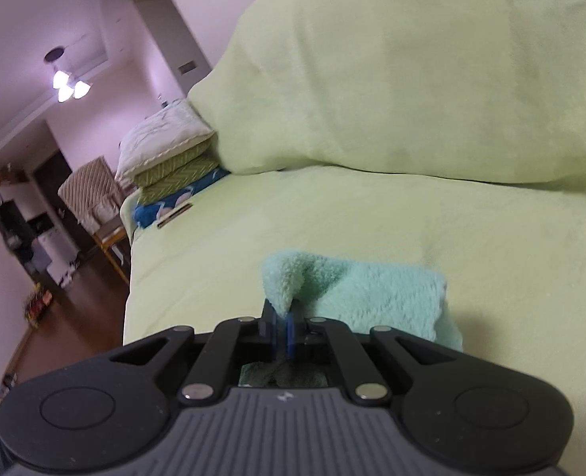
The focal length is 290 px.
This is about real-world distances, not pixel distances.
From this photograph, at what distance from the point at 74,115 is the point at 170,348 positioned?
15.157 ft

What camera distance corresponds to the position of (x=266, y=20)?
21.33 inches

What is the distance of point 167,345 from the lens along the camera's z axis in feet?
0.240

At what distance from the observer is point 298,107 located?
2.075 feet

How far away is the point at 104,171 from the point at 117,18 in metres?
1.950

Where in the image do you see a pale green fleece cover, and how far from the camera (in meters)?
(370, 227), 0.389 meters

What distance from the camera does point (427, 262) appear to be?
0.281m

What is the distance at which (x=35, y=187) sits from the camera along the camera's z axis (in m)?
3.760

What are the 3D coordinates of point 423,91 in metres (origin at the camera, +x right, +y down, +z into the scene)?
(0.175, -0.195, 0.336)

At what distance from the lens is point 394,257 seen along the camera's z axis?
0.313m

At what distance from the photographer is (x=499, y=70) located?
0.732ft

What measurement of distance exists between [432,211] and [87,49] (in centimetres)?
411.3

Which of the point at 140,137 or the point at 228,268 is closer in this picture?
the point at 228,268

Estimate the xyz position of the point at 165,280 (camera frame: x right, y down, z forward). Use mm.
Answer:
(-271, 91, 590)

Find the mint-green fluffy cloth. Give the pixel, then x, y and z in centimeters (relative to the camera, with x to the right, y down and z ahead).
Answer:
(370,295), at (3.6, 2.7, 13.4)

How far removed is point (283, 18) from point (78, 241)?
17.791 ft

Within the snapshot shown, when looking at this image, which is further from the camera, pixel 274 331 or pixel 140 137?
pixel 140 137

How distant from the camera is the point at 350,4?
337 mm

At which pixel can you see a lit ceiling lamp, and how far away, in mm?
(68, 85), 2339 mm

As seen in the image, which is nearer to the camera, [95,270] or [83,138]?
[83,138]
